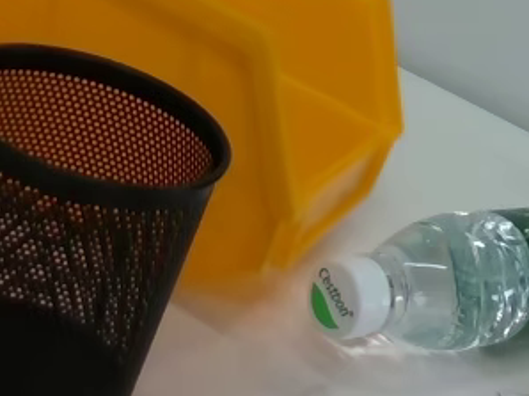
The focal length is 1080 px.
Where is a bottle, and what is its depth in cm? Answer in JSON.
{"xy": [469, 279], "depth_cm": 46.0}
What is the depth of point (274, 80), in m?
0.39
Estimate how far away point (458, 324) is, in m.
0.46
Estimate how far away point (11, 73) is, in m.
0.33
